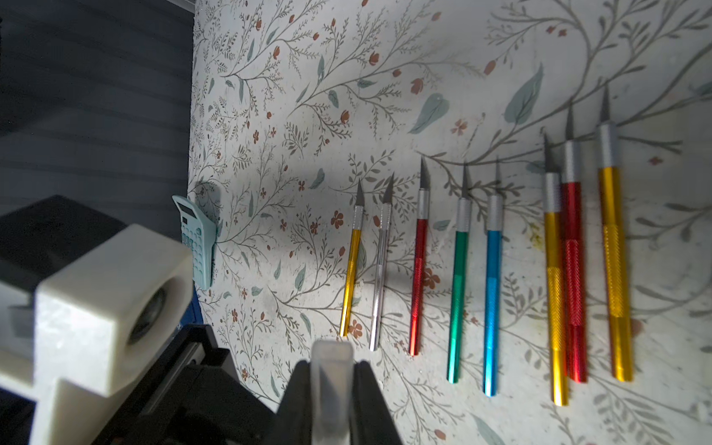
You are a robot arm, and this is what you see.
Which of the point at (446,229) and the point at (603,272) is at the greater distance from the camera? point at (446,229)
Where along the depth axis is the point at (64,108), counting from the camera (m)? 0.473
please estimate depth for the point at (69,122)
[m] 0.479
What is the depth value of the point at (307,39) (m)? 0.313
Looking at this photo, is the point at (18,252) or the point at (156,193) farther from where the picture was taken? point at (156,193)
